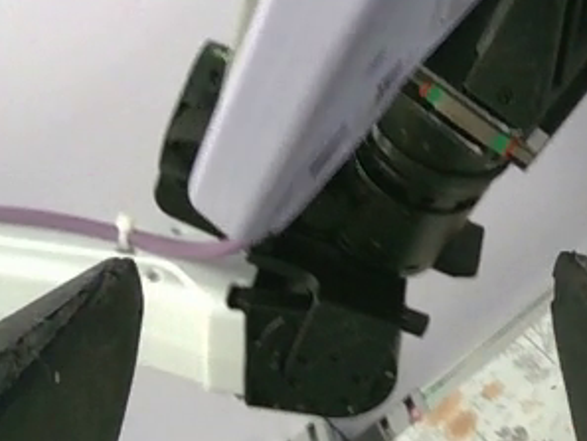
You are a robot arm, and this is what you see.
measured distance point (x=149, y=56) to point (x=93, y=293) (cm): 61.7
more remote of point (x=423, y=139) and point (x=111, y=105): point (x=111, y=105)
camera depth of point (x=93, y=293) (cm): 12.9
